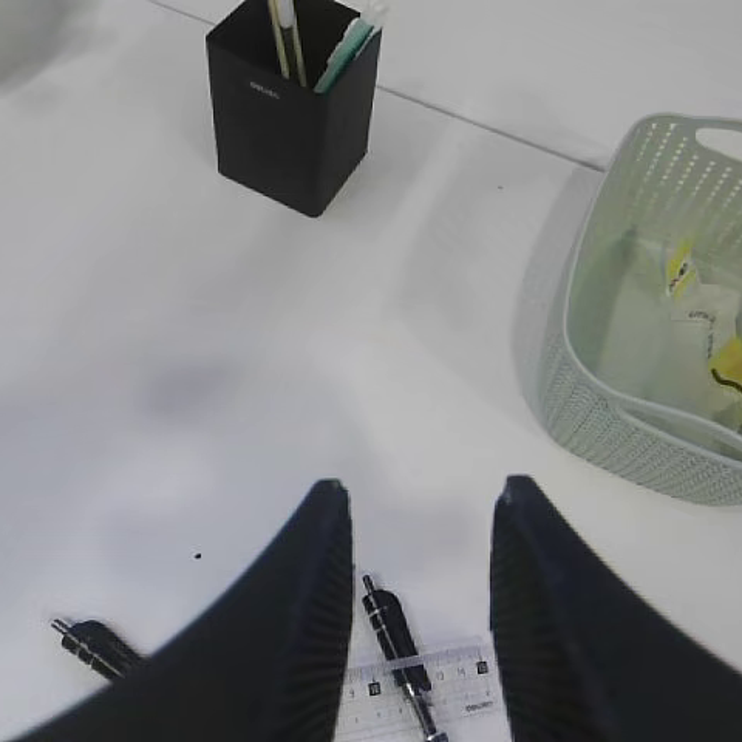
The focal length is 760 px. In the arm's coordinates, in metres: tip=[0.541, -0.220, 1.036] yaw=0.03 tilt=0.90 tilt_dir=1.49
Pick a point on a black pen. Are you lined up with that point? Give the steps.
Black pen: pixel (394, 626)
Where the gripper would land if lowered vertically: (331, 647)
Error right in the picture ≈ 0.028 m
Error up in the picture ≈ 0.008 m
Picture right, in the arm's axes = (cos(yaw), sin(yaw)) = (cos(0.03), sin(0.03)) = (1.000, 0.030)
Picture up, in the arm's axes = (-sin(yaw), cos(yaw)) = (-0.030, 1.000)
Move = error right × picture right + error up × picture up = 0.028 × (1.000, 0.030) + 0.008 × (-0.030, 1.000) = (0.028, 0.009) m
New position = tip + move = (0.541, -0.220) + (0.028, 0.009) = (0.569, -0.211) m
Distance to move = √(0.028² + 0.009²) = 0.029 m
Lined up (within 0.02 m)? 0.029 ≥ 0.02, so no
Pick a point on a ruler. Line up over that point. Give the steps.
Ruler: pixel (416, 680)
Where the gripper would land if lowered vertically: (331, 647)
Error right in the picture ≈ 0.038 m
Error up in the picture ≈ -0.015 m
Picture right, in the arm's axes = (cos(yaw), sin(yaw)) = (cos(0.03), sin(0.03)) = (1.000, 0.030)
Picture up, in the arm's axes = (-sin(yaw), cos(yaw)) = (-0.030, 1.000)
Move = error right × picture right + error up × picture up = 0.038 × (1.000, 0.030) + (-0.015) × (-0.030, 1.000) = (0.038, -0.014) m
New position = tip + move = (0.541, -0.220) + (0.038, -0.014) = (0.579, -0.234) m
Distance to move = √(0.038² + (-0.014)²) = 0.040 m
Lined up already (within 0.02 m)? 0.040 ≥ 0.02, so no
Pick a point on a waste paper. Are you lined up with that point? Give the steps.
Waste paper: pixel (710, 331)
Where the gripper would land if lowered vertically: (331, 647)
Error right in the picture ≈ 0.226 m
Error up in the picture ≈ 0.181 m
Picture right, in the arm's axes = (cos(yaw), sin(yaw)) = (cos(0.03), sin(0.03)) = (1.000, 0.030)
Picture up, in the arm's axes = (-sin(yaw), cos(yaw)) = (-0.030, 1.000)
Move = error right × picture right + error up × picture up = 0.226 × (1.000, 0.030) + 0.181 × (-0.030, 1.000) = (0.221, 0.188) m
New position = tip + move = (0.541, -0.220) + (0.221, 0.188) = (0.762, -0.032) m
Distance to move = √(0.221² + 0.188²) = 0.290 m
Lined up (within 0.02 m)? 0.290 ≥ 0.02, so no
